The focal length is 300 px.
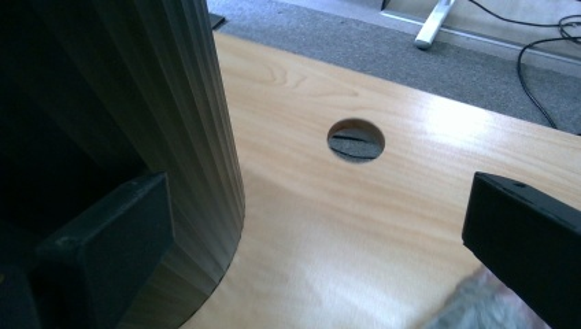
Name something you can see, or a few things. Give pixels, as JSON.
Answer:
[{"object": "bucket", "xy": [137, 103]}]

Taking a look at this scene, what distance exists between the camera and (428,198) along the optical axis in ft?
0.744

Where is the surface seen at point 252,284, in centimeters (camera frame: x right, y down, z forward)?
(-2.4, 7.9, 19.6)

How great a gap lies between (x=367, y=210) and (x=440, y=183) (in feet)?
0.211

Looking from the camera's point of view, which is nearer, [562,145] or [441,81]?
[562,145]

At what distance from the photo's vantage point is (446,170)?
0.240 meters

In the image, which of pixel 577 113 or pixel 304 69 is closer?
pixel 304 69

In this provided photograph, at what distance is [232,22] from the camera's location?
1473 mm

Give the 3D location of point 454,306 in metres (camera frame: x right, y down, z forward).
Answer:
(0.103, 0.088, 0.184)

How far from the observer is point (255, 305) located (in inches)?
7.45

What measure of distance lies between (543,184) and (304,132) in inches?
7.59

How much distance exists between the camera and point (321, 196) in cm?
23.1

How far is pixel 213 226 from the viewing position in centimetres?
16.5

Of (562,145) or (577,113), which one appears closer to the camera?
(562,145)

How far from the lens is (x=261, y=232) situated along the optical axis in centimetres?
21.7

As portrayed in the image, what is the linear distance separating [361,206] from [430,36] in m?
1.347

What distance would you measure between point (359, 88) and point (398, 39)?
1.236 metres

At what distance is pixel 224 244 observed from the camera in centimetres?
18.6
